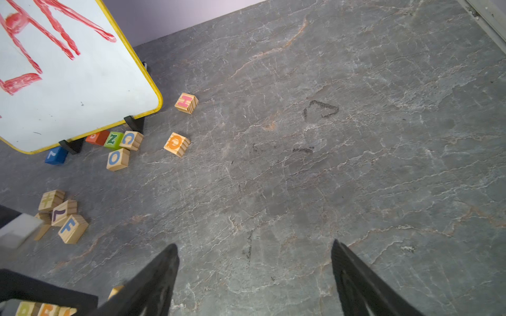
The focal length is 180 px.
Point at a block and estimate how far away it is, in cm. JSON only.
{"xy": [71, 232], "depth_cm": 27.3}
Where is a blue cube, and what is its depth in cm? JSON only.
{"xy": [57, 155], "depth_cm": 34.8}
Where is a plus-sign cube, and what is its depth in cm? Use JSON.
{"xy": [51, 200], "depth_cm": 30.7}
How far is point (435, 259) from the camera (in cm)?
17.2
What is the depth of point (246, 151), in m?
0.27
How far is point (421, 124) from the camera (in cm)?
22.1
